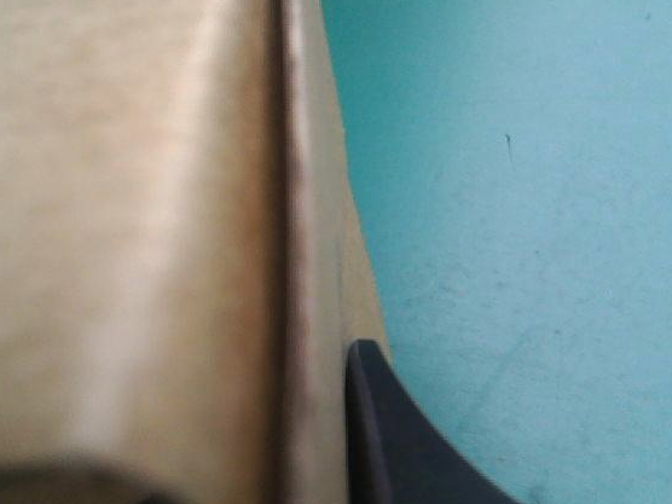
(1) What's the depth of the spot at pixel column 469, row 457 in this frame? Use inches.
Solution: 8.1 inches
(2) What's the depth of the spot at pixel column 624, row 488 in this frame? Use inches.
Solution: 7.6 inches
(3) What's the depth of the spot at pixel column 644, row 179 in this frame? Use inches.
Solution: 9.0 inches
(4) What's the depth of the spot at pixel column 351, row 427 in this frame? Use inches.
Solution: 3.9 inches
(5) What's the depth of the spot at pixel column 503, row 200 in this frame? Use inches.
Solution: 9.3 inches
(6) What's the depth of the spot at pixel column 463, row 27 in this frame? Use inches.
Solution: 10.8 inches
